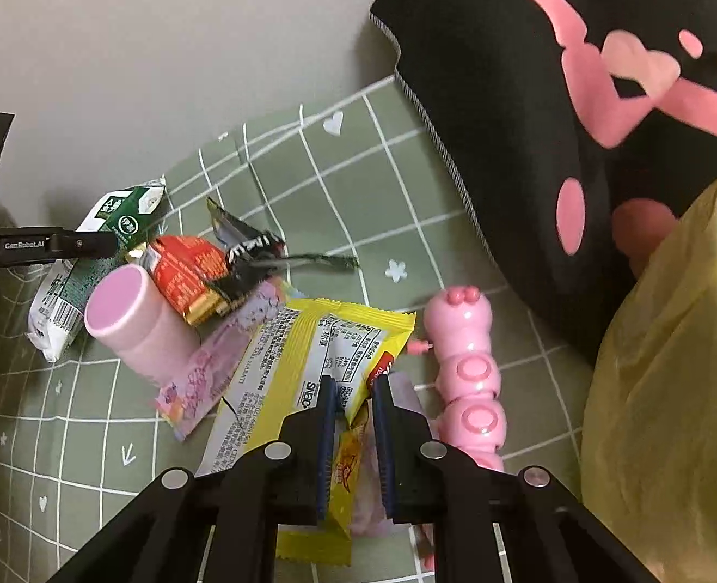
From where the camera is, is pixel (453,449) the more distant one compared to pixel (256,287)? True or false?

false

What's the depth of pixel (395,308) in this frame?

20.7 cm

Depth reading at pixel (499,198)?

14.7 cm

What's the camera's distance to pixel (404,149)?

17.5 cm

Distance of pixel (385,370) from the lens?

13.3 cm

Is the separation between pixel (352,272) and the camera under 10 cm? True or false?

false

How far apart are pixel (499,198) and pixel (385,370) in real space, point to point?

9.6 cm

